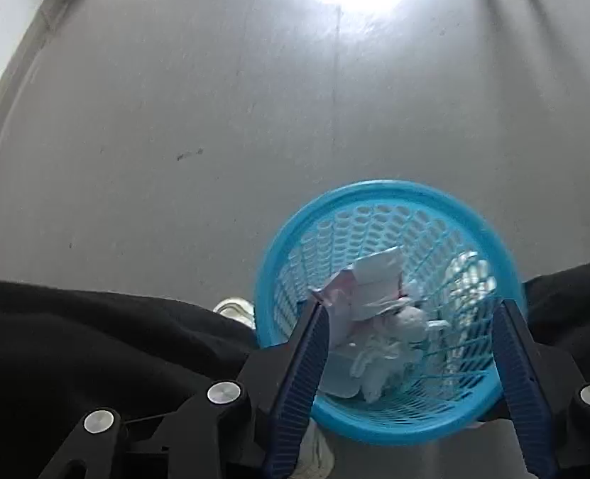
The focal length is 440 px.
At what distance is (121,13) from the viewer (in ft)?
2.94

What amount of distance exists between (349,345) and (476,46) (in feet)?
2.50

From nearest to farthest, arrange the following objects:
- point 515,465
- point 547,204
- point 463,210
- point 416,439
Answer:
point 416,439
point 463,210
point 515,465
point 547,204

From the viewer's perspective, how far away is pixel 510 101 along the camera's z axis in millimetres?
825

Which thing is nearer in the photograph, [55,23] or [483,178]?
[483,178]

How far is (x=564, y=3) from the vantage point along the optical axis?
1.00m

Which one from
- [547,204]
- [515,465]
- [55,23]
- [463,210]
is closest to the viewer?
[463,210]

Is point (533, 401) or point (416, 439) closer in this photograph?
point (533, 401)

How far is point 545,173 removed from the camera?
0.76 m

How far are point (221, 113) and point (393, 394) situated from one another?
0.57 meters

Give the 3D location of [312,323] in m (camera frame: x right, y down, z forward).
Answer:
(0.004, 0.023, 0.120)

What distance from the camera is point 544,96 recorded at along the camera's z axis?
2.752 ft

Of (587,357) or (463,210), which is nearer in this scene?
(587,357)

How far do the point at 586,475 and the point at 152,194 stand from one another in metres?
0.74

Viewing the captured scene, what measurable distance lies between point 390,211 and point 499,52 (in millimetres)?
677

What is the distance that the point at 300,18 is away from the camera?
2.939ft

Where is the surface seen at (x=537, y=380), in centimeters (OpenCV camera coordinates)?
(5.2, 3.3, 8.2)

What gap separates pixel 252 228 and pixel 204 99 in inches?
11.26

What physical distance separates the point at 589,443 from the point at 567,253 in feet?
2.54

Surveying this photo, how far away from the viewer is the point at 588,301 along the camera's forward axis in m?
0.33

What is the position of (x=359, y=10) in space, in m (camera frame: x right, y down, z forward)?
(0.128, -0.532, 0.913)

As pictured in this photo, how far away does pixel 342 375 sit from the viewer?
551mm

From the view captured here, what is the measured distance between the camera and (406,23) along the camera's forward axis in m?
0.90
